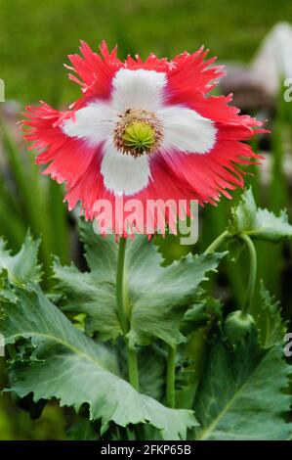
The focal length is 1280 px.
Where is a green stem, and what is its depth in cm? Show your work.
Position in the image: (124, 314)
Endpoints: (120, 238), (136, 389)
Span in the image = sqrt((136 - 120)**2 + (389 - 238)**2) = 152 px
Real span ~ 6.9 cm
Distance from the camera = focal length * real span / span in the image = 1280 * 6.9 / 152 = 58.1 cm
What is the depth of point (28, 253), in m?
0.635
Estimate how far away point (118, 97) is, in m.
0.539
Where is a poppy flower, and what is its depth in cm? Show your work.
Position in the image: (143, 132)
Endpoints: (25, 130), (262, 130)
Span in the image = 262 - 25 = 237 px
Real span ~ 10.0 cm
Distance from the camera = focal length * real span / span in the image = 1280 * 10.0 / 237 = 54.0 cm
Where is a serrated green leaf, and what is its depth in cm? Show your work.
Position in the image: (142, 289)
Endpoints: (58, 281), (194, 295)
Span in the image = sqrt((194 - 58)**2 + (295 - 281)**2) = 137 px
Real span ~ 6.4 cm
Distance from the camera = focal length * real span / span in the image = 1280 * 6.4 / 137 = 59.8 cm
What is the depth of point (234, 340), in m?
0.608
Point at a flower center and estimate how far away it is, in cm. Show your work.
Position in the image: (138, 132)
Endpoints: (114, 143), (160, 121)
Span in the image = sqrt((160 - 114)**2 + (143 - 121)**2) = 51 px
Real span ~ 2.1 cm
Distance from the camera = focal length * real span / span in the image = 1280 * 2.1 / 51 = 52.7 cm
